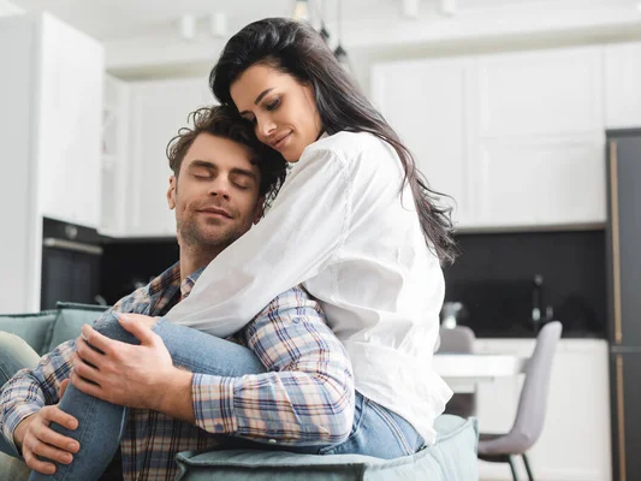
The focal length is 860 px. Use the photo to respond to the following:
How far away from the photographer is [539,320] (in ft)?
17.8

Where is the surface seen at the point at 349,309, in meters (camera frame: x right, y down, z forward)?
(0.04, 0.11, 1.33)

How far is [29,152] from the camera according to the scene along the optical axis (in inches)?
179

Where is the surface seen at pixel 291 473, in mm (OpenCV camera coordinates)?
(-37, 301, 1109)

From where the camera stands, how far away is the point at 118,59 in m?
5.87

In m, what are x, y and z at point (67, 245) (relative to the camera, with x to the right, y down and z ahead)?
(-1.38, 0.03, 4.67)

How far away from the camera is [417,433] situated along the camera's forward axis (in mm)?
1365

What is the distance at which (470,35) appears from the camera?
5.24 m

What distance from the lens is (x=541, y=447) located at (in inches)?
189

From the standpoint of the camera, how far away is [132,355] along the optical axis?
1.15m

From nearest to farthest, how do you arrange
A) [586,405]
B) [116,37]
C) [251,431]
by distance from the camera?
[251,431], [586,405], [116,37]

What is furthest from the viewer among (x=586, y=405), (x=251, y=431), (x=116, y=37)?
(x=116, y=37)

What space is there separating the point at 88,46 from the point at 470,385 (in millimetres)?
3013

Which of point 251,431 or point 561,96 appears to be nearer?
point 251,431

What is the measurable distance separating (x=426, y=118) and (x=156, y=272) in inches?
87.7

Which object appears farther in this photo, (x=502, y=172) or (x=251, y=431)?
(x=502, y=172)

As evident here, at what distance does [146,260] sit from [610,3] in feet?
11.6

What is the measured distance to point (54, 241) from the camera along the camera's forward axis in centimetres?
453

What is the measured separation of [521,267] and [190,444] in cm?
455

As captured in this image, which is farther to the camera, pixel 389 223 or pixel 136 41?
pixel 136 41

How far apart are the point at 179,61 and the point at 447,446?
4.76 meters

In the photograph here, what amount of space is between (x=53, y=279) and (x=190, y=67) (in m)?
2.03

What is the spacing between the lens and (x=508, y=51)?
18.2 feet
